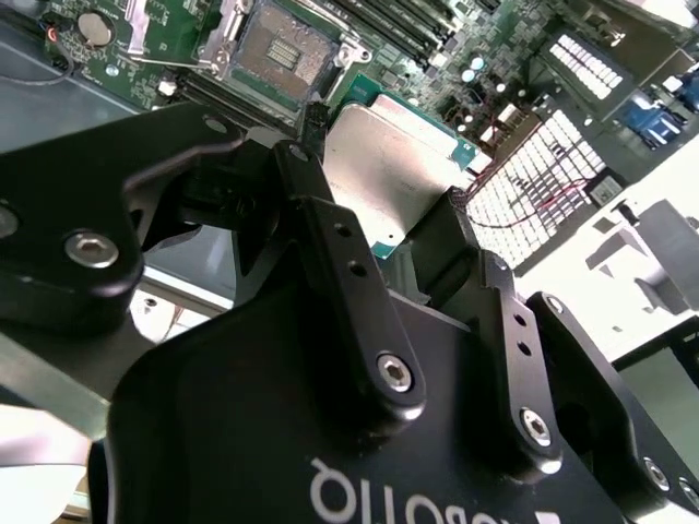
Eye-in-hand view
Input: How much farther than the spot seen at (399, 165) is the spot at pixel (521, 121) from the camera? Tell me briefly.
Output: by 152 mm
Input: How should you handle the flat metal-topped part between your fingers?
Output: Hold it gently by its edges and avoid squeezing hard or bending the board beneath the metal.
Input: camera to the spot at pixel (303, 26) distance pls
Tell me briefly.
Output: 280 mm from the camera.
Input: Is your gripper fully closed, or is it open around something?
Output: Open around something
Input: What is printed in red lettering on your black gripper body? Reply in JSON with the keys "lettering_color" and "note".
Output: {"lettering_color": "white or light grey", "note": "The lettering on the black gripper body is not red; it is pale, upside down and partly cut off by the image edge."}
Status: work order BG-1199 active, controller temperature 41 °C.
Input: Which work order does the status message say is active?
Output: BG-1199
